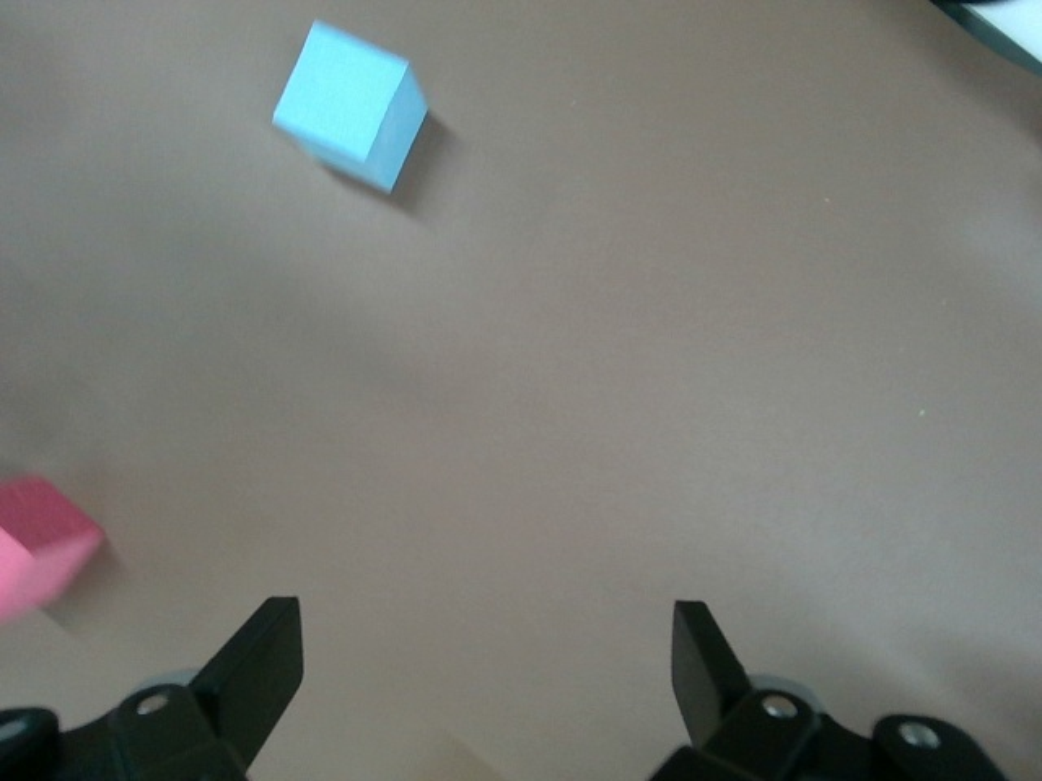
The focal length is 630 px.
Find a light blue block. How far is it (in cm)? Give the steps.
Position in the image: (350, 104)
Endpoints: (289, 77), (416, 136)
Size in the image = sqrt((416 - 289)**2 + (136 - 77)**2) = 140 px
Actual size ~ 8.0 cm
Distance = focal length * actual size / size in the image = 630 * 8.0 / 140 = 36.0 cm
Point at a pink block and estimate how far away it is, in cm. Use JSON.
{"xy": [41, 554], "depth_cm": 37.8}
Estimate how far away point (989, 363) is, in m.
0.40
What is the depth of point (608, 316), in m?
0.41
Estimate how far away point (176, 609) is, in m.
0.43
